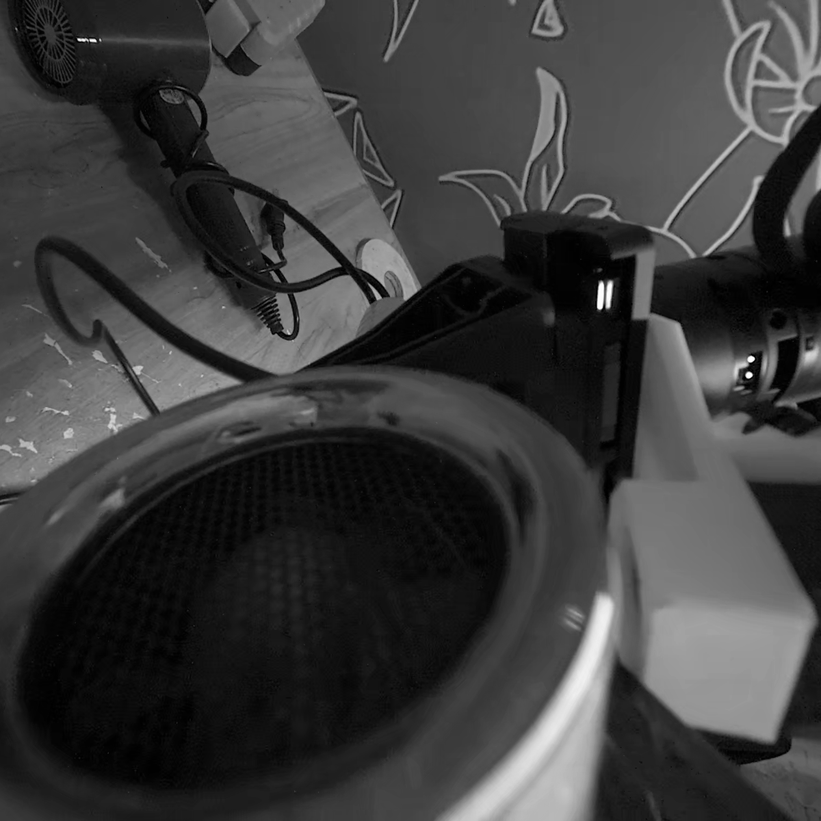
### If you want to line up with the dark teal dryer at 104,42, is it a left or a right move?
Left.

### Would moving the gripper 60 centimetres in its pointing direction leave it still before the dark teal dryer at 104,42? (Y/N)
N.

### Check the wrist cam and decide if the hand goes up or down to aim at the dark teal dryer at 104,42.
Up.

